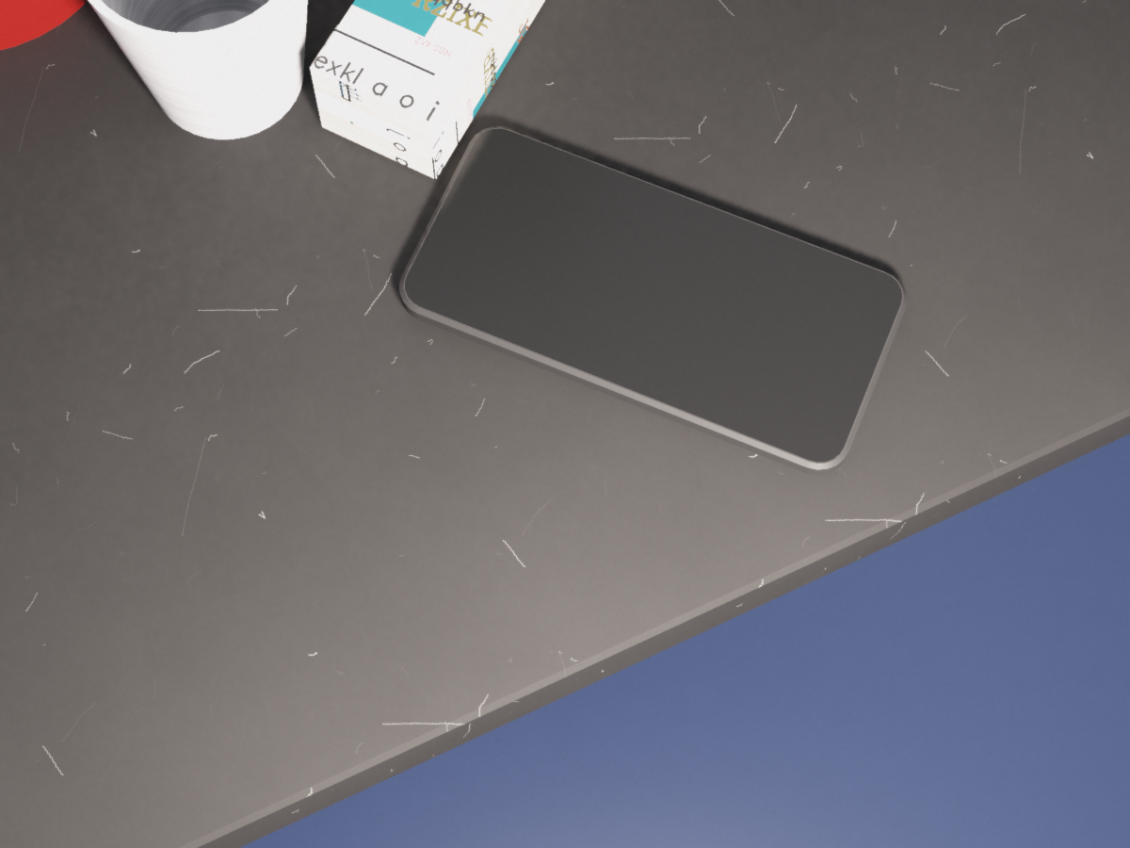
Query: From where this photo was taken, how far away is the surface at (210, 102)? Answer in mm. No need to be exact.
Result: 638 mm
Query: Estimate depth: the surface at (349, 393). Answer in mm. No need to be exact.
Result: 635 mm
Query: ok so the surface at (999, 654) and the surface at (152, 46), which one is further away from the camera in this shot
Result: the surface at (999, 654)
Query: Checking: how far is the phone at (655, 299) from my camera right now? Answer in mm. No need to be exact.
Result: 640 mm
